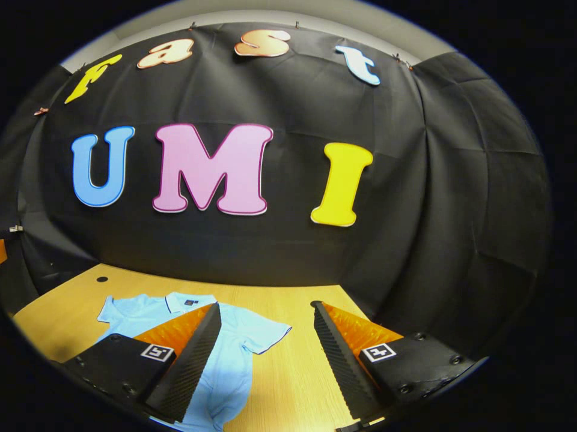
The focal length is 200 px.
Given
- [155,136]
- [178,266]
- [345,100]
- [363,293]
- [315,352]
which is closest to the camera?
[315,352]

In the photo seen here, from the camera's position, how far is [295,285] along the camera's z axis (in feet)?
2.381

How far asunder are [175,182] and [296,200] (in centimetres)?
37.9

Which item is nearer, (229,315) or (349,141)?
(229,315)

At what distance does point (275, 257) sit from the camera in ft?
2.167

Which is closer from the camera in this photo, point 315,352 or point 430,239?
point 315,352

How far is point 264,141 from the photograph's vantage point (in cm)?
52.9

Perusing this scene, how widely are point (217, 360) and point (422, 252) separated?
0.777 m

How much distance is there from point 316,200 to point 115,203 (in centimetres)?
70.6

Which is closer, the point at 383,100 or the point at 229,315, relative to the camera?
the point at 229,315

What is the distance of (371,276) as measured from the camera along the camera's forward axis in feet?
2.343

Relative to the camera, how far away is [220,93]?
1.532 feet

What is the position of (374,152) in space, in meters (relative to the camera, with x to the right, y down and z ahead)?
(0.312, -0.254, 0.607)

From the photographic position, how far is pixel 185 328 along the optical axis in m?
0.085

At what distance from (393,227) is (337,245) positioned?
0.783ft

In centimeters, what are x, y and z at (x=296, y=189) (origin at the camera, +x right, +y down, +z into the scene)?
(2.4, -9.2, 59.4)

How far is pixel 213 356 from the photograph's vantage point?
301 mm

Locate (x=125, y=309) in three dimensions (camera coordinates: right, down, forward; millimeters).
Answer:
(-494, 332, 367)

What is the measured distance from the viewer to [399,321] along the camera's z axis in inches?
23.27

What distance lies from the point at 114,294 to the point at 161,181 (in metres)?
0.499

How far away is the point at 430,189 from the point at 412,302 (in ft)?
1.655

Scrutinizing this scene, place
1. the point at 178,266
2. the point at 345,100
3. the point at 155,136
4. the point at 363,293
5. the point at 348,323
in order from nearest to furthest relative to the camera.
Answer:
the point at 348,323 < the point at 155,136 < the point at 345,100 < the point at 178,266 < the point at 363,293

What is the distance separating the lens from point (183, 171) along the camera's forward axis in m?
0.495
